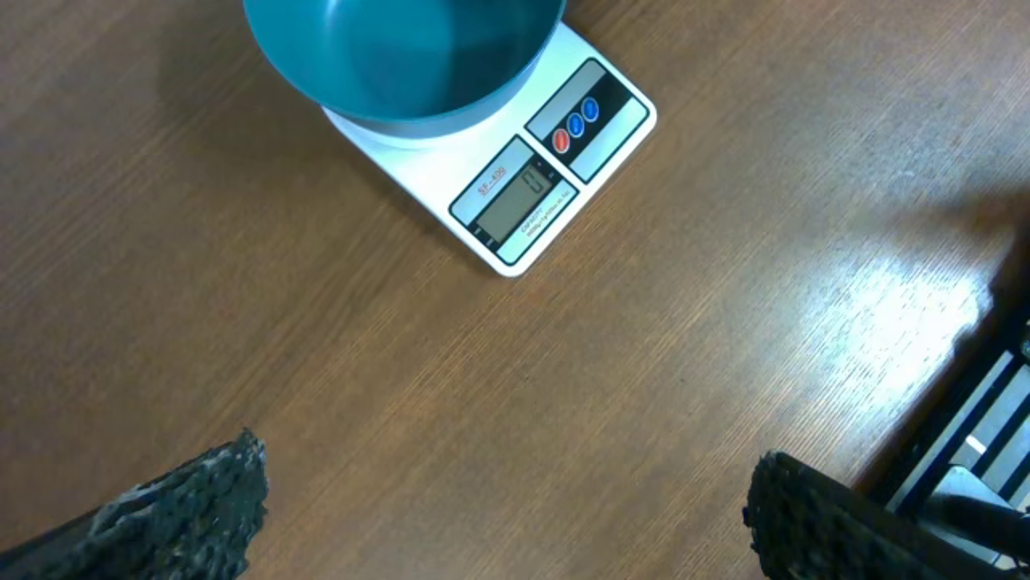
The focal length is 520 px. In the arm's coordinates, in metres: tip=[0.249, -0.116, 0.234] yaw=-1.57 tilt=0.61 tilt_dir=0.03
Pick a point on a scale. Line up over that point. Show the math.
Scale: at (506, 176)
Spot straight below the gripper: (520, 400)
Error right in the picture ≈ -0.010 m
Error up in the picture ≈ 0.141 m
Picture right, in the arm's axes = (cos(yaw), sin(yaw)) = (cos(-1.57), sin(-1.57)) = (0.001, -1.000)
Picture up, in the arm's axes = (-sin(yaw), cos(yaw)) = (1.000, 0.001)
Move = error right × picture right + error up × picture up = -0.010 × (0.001, -1.000) + 0.141 × (1.000, 0.001) = (0.141, 0.010) m
Goal = tip + move = (0.249, -0.116) + (0.141, 0.010) = (0.390, -0.106) m
Distance to move = √(0.141² + 0.010²) = 0.141 m
Lined up before moving (within 0.02 m)? 0.141 ≥ 0.02, so no
